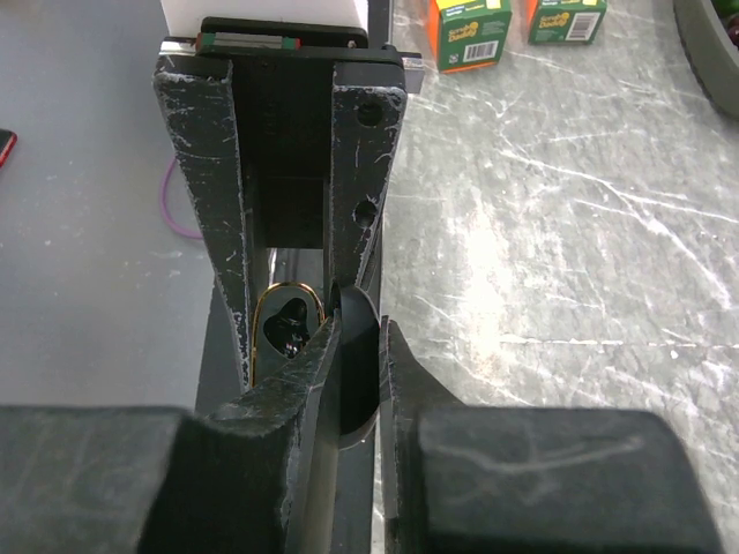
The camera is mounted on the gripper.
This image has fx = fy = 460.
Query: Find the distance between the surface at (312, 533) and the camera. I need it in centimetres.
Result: 8.1
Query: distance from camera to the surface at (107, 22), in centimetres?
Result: 56.0
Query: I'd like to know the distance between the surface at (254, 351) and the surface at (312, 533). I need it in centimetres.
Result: 8.2
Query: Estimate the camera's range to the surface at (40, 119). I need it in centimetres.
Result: 51.0
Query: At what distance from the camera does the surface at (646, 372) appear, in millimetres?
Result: 384
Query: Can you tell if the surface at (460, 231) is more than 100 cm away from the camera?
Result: No
